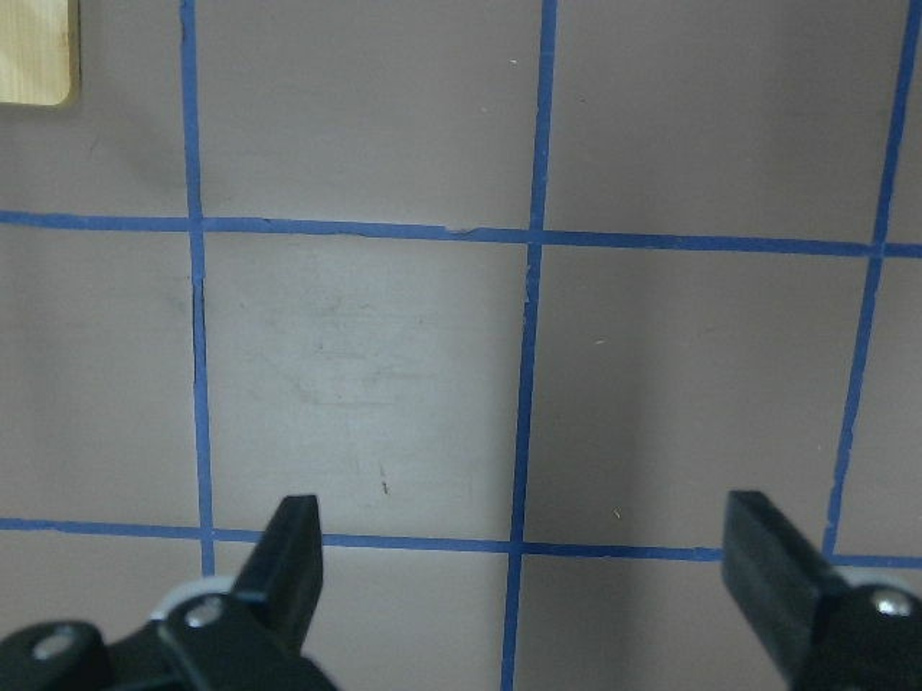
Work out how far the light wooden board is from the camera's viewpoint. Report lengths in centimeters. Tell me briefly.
I'd say 44.4cm.

